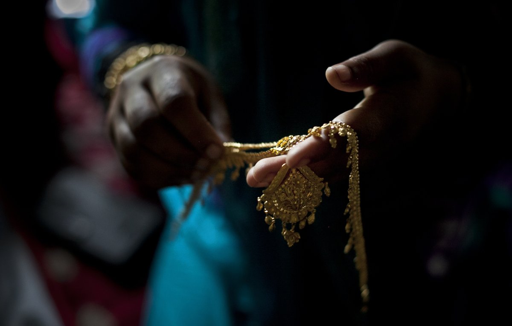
[INFO] the gold bracelet actual length: 6 cm
[INFO] the gold bracelet depth value: 31 cm
